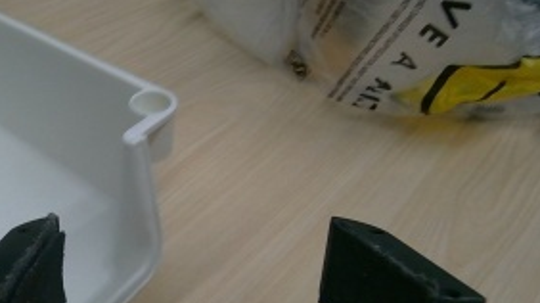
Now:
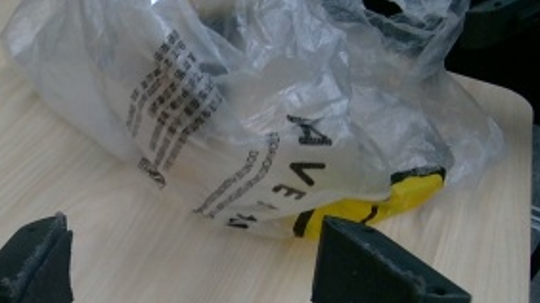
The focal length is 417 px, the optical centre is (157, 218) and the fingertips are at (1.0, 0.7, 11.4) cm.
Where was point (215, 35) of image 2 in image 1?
out of view
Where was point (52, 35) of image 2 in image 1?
out of view
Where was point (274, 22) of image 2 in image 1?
out of view
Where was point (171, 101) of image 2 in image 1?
out of view
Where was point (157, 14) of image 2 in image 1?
out of view
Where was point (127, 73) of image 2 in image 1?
out of view
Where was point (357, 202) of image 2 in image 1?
[484, 74]
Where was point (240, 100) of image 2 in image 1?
out of view
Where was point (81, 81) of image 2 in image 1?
out of view
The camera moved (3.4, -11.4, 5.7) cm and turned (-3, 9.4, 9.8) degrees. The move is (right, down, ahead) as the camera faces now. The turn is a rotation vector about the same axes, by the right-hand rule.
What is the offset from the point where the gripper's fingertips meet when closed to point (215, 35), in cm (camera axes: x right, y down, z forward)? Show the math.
In image 1: out of view, so can't triangulate
Estimated depth ≈ 17.7 cm
Right of the camera = (x - centre x) * depth / focal length = (215 - 157) * 17.7 / 417 = 2.5 cm
Down from the camera = (y - centre y) * depth / focal length = (35 - 218) * 17.7 / 417 = -7.8 cm
Offset = (right, down, depth) - fingertips = (2.5, -7.8, 17.7) - (1.0, 0.7, 11.4) = (1.5, -8.5, 6.3) cm
Between the fingers? no
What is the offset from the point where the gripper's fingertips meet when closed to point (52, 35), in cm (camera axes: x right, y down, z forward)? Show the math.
In image 1: out of view, so can't triangulate
Estimated depth ≈ 27.2 cm
Right of the camera = (x - centre x) * depth / focal length = (52 - 157) * 27.2 / 417 = -6.8 cm
Down from the camera = (y - centre y) * depth / focal length = (35 - 218) * 27.2 / 417 = -11.9 cm
Offset = (right, down, depth) - fingertips = (-6.8, -11.9, 27.2) - (1.0, 0.7, 11.4) = (-7.8, -12.6, 15.8) cm
Between the fingers? no
